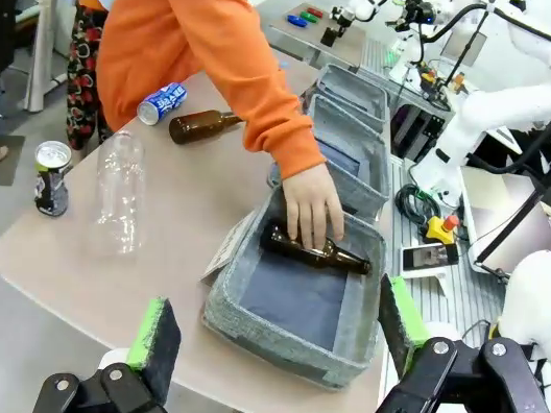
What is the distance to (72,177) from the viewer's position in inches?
20.07

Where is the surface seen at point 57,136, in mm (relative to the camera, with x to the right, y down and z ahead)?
(-1057, -340, 1614)

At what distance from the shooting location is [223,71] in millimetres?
513

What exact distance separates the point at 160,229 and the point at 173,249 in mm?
36

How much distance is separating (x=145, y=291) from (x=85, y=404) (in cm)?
39.2

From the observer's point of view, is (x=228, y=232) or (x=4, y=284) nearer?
(x=228, y=232)

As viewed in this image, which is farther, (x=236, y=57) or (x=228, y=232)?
(x=228, y=232)

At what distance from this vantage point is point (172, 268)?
1.610 feet

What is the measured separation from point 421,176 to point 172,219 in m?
0.56

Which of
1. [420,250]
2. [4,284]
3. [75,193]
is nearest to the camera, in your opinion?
[75,193]

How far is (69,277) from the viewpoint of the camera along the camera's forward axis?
16.43 inches

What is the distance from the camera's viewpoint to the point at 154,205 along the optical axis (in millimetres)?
544

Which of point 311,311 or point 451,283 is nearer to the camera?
point 311,311

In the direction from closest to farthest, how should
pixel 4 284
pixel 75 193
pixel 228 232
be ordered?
pixel 75 193 → pixel 228 232 → pixel 4 284

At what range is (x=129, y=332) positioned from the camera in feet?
1.34

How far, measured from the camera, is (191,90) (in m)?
0.77

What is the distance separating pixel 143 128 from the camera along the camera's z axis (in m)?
0.64

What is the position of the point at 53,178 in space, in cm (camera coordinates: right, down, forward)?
(-28.0, -3.4, 42.2)

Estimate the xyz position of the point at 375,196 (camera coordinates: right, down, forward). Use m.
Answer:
(0.176, -0.017, 0.655)

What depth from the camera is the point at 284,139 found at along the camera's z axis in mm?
500

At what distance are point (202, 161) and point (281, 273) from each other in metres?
0.25

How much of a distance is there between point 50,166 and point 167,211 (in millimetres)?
189

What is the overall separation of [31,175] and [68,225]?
1251 millimetres
